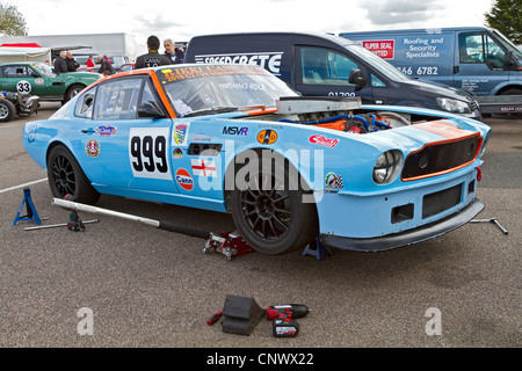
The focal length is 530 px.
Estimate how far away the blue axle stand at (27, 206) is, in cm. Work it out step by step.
Edges: (27, 187), (27, 221)
Actual size ≈ 30.9 cm
Size in pixels = 221 - 187 = 34 px
Distance = focal length × actual size / size in pixels = 530 × 30.9 / 34 = 481.7 cm
